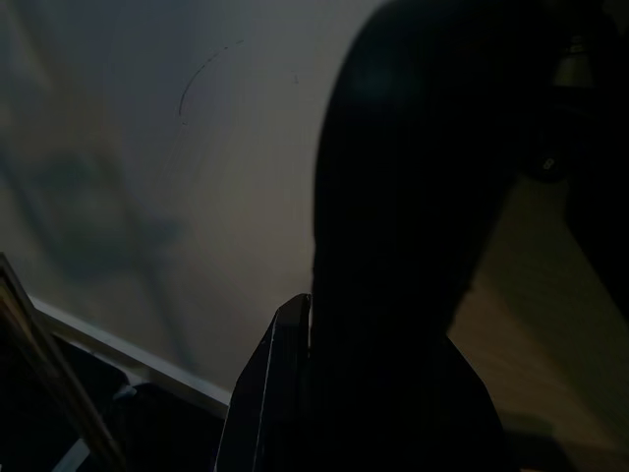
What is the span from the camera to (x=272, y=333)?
8.7 centimetres

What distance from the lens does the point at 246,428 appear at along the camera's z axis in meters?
0.067

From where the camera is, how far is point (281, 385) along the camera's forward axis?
0.073 metres

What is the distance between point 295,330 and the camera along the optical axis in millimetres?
85

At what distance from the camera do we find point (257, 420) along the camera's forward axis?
0.223 ft

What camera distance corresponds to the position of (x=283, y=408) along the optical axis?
2.73 inches

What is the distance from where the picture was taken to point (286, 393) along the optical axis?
2.82 inches

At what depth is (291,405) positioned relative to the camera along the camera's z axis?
0.229 ft
